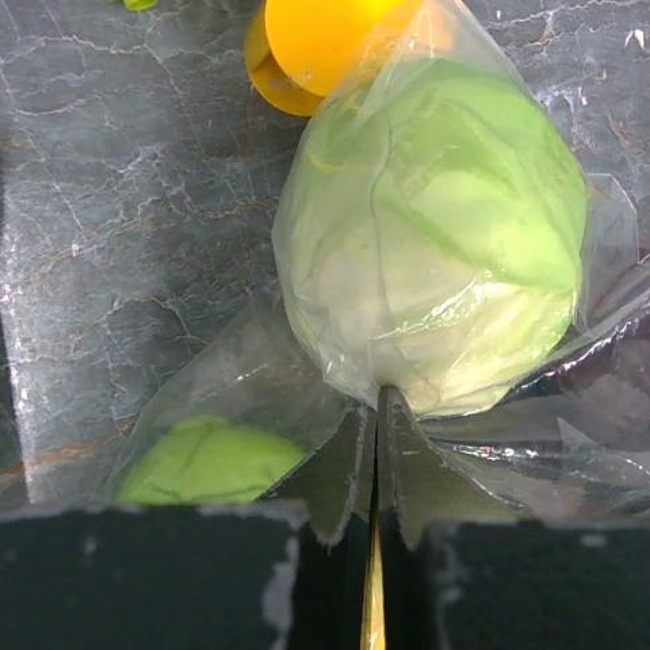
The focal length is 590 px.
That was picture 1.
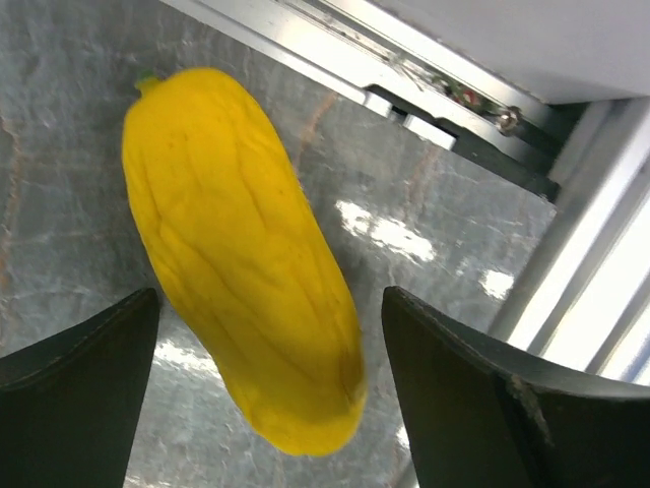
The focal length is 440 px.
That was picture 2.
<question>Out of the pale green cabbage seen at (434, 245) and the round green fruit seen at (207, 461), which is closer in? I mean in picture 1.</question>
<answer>The pale green cabbage.</answer>
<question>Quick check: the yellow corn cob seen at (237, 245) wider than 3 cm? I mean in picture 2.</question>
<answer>Yep.</answer>
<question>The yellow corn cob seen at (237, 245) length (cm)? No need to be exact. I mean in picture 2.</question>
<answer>11 cm.</answer>
